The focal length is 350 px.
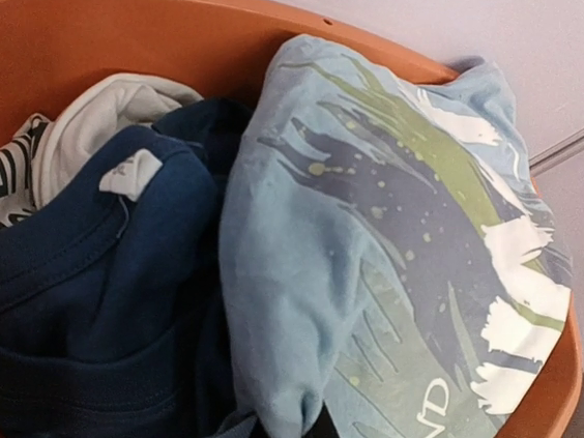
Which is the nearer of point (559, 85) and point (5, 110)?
point (5, 110)

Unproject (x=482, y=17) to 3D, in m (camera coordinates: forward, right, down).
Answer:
(0.193, 0.134, -0.143)

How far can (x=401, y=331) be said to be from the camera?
10.4 cm

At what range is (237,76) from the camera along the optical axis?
17.4cm

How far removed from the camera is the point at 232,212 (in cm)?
9.6

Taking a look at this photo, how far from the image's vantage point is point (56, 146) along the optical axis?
105 mm

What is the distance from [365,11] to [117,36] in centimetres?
13.5

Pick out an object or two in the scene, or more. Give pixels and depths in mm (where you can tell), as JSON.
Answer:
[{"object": "clothing", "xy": [365, 260]}, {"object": "dark blue garment", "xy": [85, 312], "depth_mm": 85}, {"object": "white garment", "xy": [106, 110], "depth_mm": 115}]

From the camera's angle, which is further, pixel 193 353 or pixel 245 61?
pixel 245 61

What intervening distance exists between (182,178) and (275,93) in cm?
5.2

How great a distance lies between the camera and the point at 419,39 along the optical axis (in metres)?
0.207

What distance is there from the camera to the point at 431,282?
0.374ft

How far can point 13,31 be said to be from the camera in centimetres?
9.2

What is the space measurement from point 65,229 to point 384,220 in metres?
0.100

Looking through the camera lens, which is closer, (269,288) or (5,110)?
(269,288)

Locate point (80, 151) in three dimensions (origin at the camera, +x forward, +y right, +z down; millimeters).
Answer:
(102, -72, -23)

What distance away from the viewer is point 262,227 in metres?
0.093

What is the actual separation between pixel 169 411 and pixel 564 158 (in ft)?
2.303
